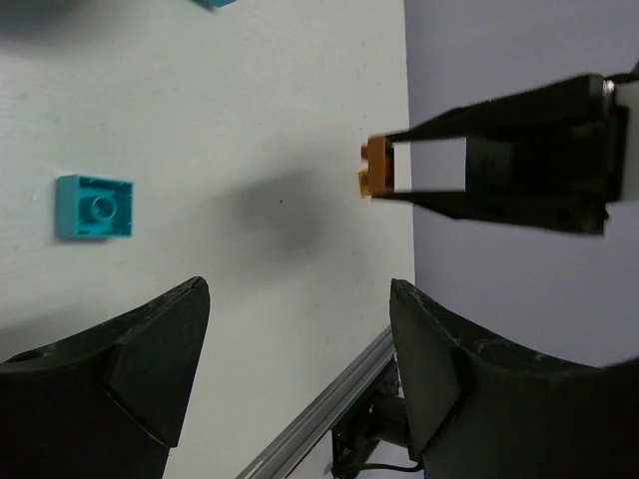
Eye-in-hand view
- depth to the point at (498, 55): 618 millimetres
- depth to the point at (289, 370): 397 millimetres
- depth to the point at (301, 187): 400 millimetres
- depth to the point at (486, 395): 64 millimetres
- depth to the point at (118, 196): 218 millimetres
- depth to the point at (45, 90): 202 millimetres
